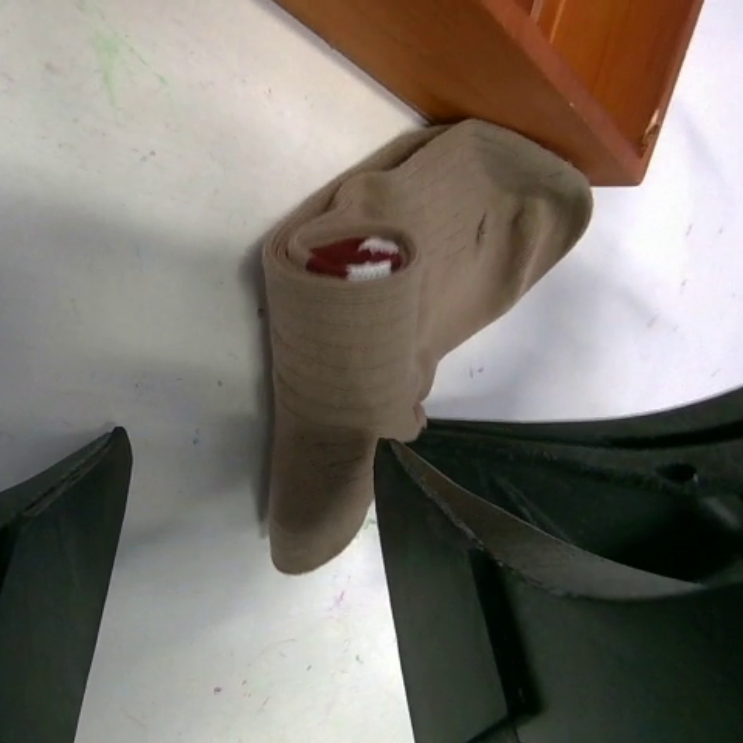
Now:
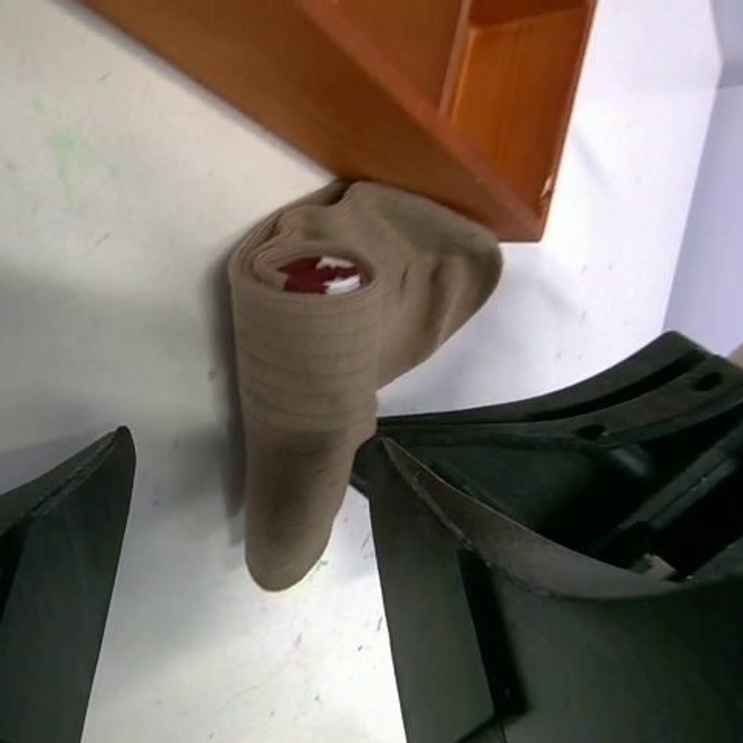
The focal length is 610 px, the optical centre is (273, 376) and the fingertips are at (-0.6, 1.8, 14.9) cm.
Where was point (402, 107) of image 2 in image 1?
[484, 7]
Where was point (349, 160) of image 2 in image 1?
[425, 84]
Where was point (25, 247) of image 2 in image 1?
[64, 159]
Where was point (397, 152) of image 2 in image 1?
[479, 71]
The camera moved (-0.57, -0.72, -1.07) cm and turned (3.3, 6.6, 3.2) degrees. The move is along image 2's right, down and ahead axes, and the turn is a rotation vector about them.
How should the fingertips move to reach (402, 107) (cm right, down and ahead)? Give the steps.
Match in image 1: (484, 7)
Lens distortion: small
Corrected for the turn = (484, 7) rotated by (-3.3, -6.6, -3.2) degrees = (384, 55)
Disparity in y = 55 - 107 = -52 px
Pixels from centre = 55 - 376 = -321 px
Depth = (focal length * move down - pixels from centre * move ahead) / disparity = (610 * (-0.72) - (-321) * (-1.07)) / (-52) = (-439.2 - 343.47) / (-52) = -782.67 / (-52) = 15.1 cm
Right of the camera = (x - centre x) * depth / focal length = (402 - 273) * 15.1 / 610 = 3.2 cm
Down from the camera = (y - centre y) * depth / focal length = (107 - 376) * 15.1 / 610 = -6.7 cm
Offset = (right, down, depth) - fingertips = (3.2, -6.7, 15.1) - (-0.6, 1.8, 14.9) = (3.8, -8.5, 0.2) cm
Between the fingers? no
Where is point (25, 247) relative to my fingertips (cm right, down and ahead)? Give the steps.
Match in image 1: (64, 159)
Lens distortion: small
Corrected for the turn = (64, 159) rotated by (-3.3, -6.6, -3.2) degrees = (-25, 203)
Disparity in x = -25 - 25 = -50 px
Pixels from centre = -25 - 273 = -298 px
Depth = (focal length * move right - pixels from centre * move ahead) / disparity = (610 * (-0.57) - (-298) * (-1.07)) / (-50) = (-347.7 - 318.86) / (-50) = -666.56 / (-50) = 13.3 cm
Right of the camera = (x - centre x) * depth / focal length = (25 - 273) * 13.3 / 610 = -5.4 cm
Down from the camera = (y - centre y) * depth / focal length = (247 - 376) * 13.3 / 610 = -2.8 cm
Offset = (right, down, depth) - fingertips = (-5.4, -2.8, 13.3) - (-0.6, 1.8, 14.9) = (-4.8, -4.6, -1.6) cm
Between the fingers? no
